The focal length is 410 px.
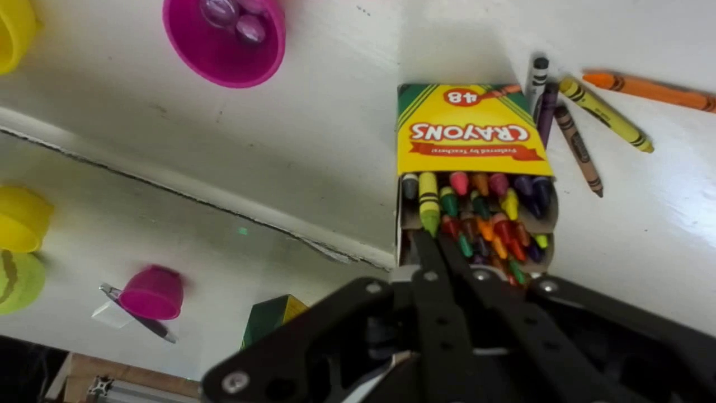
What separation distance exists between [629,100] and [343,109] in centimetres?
17.6

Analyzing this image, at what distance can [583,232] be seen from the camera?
1.103ft

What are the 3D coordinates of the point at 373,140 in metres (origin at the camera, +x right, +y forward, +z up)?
(0.009, 0.283, 0.044)

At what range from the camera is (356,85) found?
0.25m

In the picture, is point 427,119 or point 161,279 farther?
point 161,279

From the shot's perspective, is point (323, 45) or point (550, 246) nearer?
point (550, 246)

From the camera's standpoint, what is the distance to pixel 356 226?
0.35m

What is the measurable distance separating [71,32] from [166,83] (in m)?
0.06

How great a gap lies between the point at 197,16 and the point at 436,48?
12.9 centimetres

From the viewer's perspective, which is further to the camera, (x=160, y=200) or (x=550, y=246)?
(x=160, y=200)

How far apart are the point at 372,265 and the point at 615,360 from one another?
286 millimetres

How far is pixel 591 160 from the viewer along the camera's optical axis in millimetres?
282

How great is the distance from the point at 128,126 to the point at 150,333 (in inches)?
13.69

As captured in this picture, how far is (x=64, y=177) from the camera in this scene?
0.33m

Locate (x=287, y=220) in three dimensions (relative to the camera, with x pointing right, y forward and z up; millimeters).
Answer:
(-62, 348, -14)

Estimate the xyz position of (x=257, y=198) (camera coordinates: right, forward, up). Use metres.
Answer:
(-0.083, 0.332, 0.004)

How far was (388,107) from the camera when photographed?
0.26 m

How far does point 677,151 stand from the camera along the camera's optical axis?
275 millimetres

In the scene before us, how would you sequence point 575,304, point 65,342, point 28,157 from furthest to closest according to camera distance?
point 65,342, point 28,157, point 575,304

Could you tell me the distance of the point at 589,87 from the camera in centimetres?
24.4

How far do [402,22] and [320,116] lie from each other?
0.08 metres

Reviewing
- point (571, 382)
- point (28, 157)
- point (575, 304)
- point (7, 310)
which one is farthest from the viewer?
point (7, 310)

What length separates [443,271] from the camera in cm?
13.1
